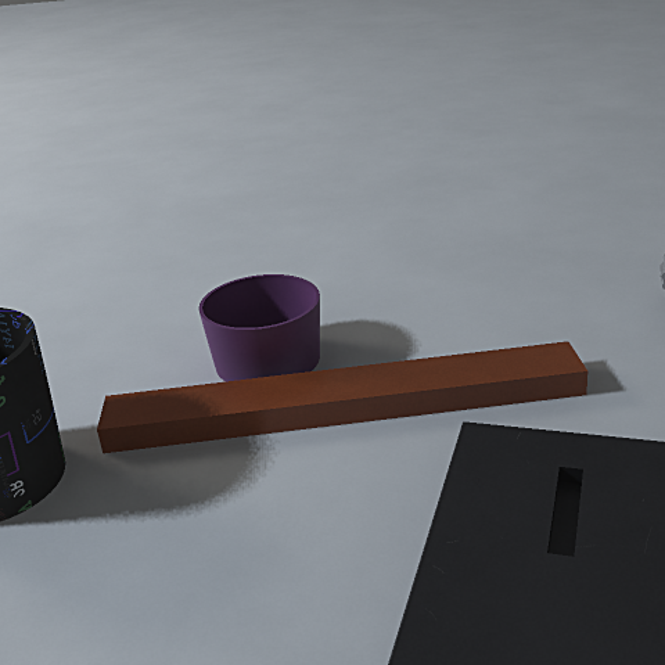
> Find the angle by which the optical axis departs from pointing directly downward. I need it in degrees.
61°.
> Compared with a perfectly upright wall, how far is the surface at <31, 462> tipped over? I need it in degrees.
3°.
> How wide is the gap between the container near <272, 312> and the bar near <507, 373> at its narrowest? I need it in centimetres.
0.7 centimetres.
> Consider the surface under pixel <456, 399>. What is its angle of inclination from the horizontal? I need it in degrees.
90°.
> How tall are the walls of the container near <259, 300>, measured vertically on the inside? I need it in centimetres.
2.1 centimetres.
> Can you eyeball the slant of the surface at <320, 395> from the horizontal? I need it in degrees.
1°.
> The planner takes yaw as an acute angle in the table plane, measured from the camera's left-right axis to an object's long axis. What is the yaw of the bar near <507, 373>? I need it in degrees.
5°.
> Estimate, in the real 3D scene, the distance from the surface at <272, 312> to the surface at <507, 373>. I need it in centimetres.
10.7 centimetres.
